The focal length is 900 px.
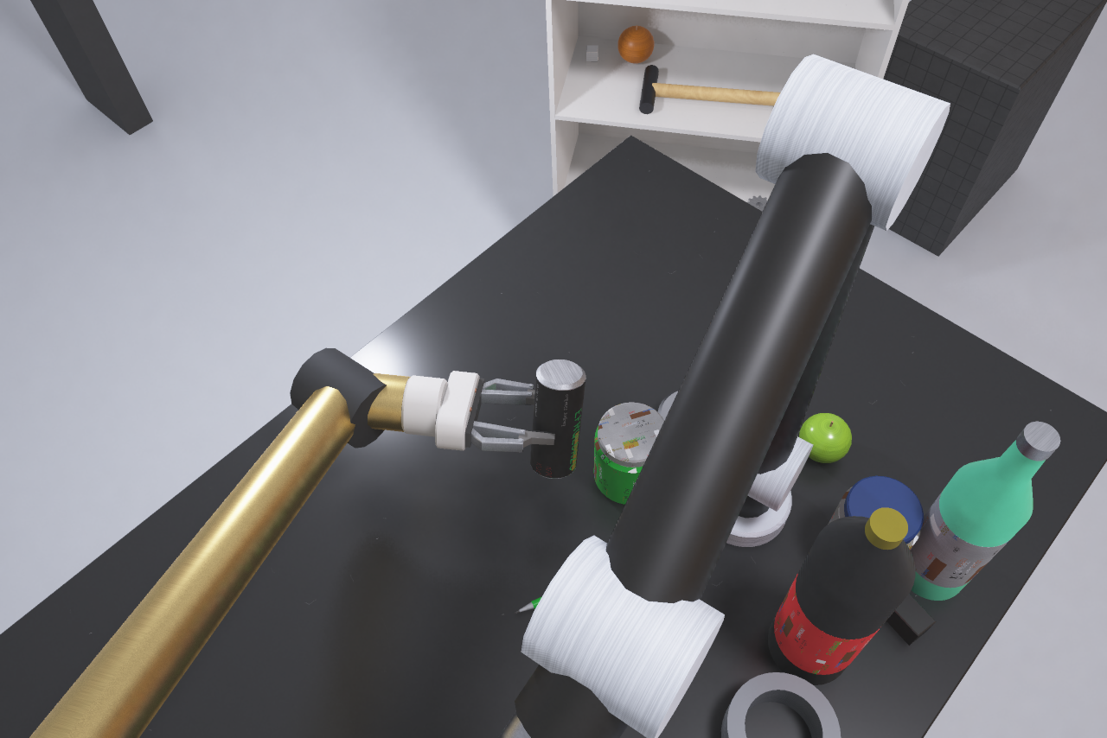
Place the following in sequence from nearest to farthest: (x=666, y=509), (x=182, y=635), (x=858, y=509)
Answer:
(x=666, y=509), (x=182, y=635), (x=858, y=509)

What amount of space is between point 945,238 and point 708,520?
1805mm

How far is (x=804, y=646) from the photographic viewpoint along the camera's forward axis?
879mm

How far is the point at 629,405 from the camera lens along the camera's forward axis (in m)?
1.031

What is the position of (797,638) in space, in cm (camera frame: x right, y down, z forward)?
(24.0, 26.5, 88.0)

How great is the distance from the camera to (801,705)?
3.009ft

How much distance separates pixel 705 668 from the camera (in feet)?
3.171

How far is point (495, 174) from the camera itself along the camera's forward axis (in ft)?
7.591

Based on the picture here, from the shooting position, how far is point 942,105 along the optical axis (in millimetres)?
523

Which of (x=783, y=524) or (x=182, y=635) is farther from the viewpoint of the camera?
(x=783, y=524)

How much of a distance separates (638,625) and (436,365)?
0.757 metres

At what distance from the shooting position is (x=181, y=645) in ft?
2.266

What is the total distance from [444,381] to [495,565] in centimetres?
22.7

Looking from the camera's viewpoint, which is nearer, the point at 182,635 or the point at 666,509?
the point at 666,509

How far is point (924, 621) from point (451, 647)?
51.1 cm

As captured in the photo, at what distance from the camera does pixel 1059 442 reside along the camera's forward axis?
2.526 ft

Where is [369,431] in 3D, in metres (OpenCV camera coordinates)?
(-0.203, 0.069, 0.990)
